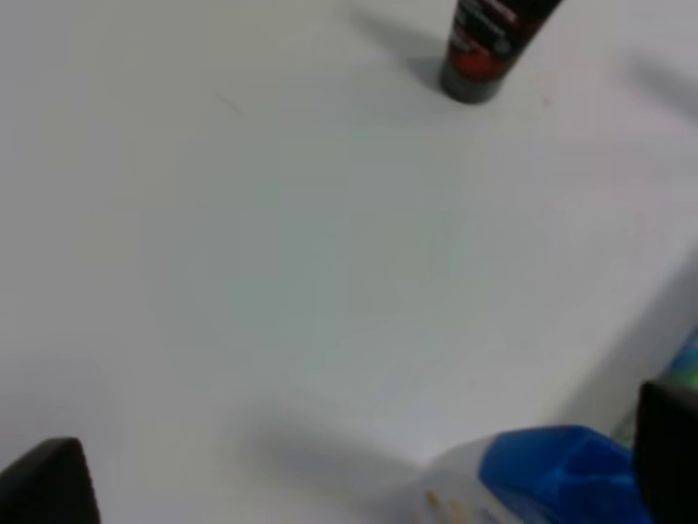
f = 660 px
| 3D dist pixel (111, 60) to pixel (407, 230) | 9.1 in |
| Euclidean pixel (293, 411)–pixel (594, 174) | 10.5 in |
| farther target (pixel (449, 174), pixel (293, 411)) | pixel (449, 174) |
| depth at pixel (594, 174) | 18.3 in |
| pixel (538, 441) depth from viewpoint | 9.0 in |
